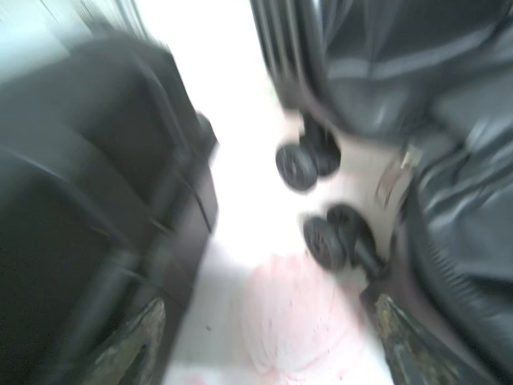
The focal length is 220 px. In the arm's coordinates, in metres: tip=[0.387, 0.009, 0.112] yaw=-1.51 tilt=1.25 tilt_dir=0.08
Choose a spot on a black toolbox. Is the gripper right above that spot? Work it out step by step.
Black toolbox: at (67, 166)
Where the gripper would land: (277, 356)
Error right in the image ≈ -0.071 m
Error up in the image ≈ 0.027 m
Image right, in the arm's axes = (cos(yaw), sin(yaw)) = (cos(-1.51), sin(-1.51)) = (0.061, -0.998)
Image up, in the arm's axes = (-sin(yaw), cos(yaw)) = (0.998, 0.061)
Move = error right × image right + error up × image up = -0.071 × (0.061, -0.998) + 0.027 × (0.998, 0.061) = (0.023, 0.073) m
New position = tip + move = (0.387, 0.009) + (0.023, 0.073) = (0.410, 0.082) m
Distance to move = √(0.023² + 0.073²) = 0.077 m
Lined up (within 0.02 m)? 0.077 ≥ 0.02, so no
